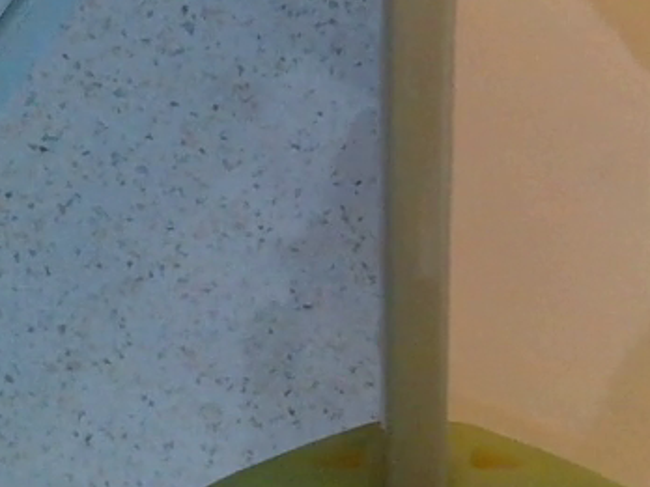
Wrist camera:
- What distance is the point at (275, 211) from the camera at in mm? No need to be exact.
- 276 millimeters
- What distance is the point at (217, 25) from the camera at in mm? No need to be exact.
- 277 millimeters
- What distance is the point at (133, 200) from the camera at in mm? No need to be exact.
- 276 millimeters
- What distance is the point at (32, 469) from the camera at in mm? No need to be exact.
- 274 millimeters
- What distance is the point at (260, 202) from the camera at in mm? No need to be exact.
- 276 millimeters
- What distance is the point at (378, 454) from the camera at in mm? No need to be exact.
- 81 millimeters
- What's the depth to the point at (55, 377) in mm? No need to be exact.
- 274 millimeters
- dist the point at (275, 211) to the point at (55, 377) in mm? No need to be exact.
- 98 millimeters
